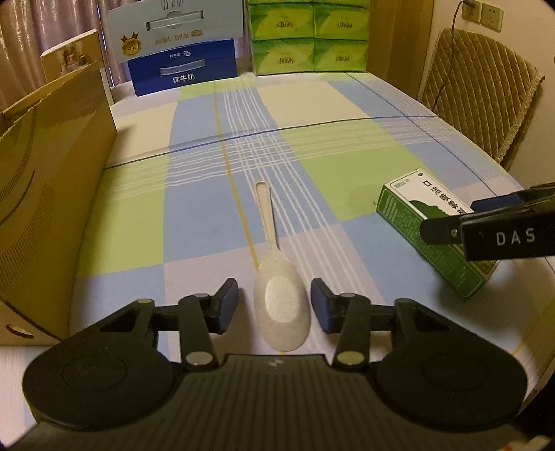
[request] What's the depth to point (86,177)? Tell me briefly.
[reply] I'd estimate 22.4 cm.
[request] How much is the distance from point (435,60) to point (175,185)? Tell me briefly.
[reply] Roughly 94.5 cm.
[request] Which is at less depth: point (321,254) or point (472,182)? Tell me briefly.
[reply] Point (321,254) is closest.
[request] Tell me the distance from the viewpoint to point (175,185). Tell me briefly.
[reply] About 24.9 cm from the camera.
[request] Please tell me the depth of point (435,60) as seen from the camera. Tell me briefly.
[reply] 65.4 cm or so.
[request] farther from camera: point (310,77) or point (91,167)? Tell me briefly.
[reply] Point (310,77) is further.
